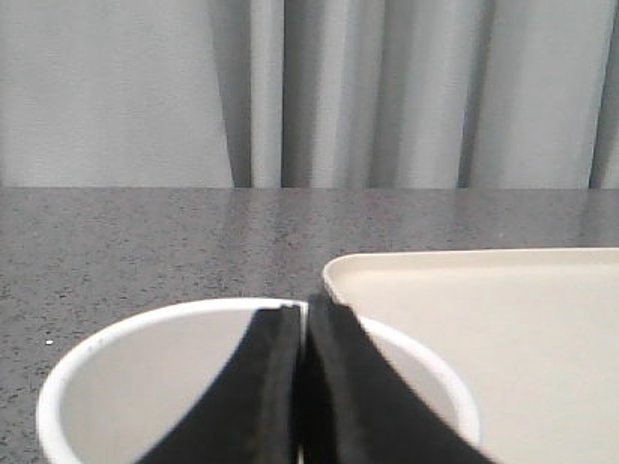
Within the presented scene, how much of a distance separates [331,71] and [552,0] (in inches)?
8.49

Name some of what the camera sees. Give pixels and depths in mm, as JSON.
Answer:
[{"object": "mug", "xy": [107, 383], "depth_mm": 181}]

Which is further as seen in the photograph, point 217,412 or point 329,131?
point 329,131

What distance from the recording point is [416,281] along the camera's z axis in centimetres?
46.0

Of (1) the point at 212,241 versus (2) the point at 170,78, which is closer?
(1) the point at 212,241

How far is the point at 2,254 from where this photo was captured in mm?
465

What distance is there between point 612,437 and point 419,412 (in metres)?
0.263

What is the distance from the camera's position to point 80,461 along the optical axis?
0.477ft

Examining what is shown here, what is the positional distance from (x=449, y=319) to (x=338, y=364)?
32.4cm

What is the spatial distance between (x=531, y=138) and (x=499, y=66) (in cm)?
7.6

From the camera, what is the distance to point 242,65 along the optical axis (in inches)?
24.88

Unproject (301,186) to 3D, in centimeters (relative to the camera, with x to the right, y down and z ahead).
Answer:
(-0.8, -4.3, 69.3)

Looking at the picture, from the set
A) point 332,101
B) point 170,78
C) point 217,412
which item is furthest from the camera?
point 332,101

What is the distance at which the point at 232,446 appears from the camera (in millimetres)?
77

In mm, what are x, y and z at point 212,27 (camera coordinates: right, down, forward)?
(-82, -172, 610)

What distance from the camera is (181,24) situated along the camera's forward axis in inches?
23.12

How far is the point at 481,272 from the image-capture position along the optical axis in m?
0.478

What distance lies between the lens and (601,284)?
47.2 centimetres
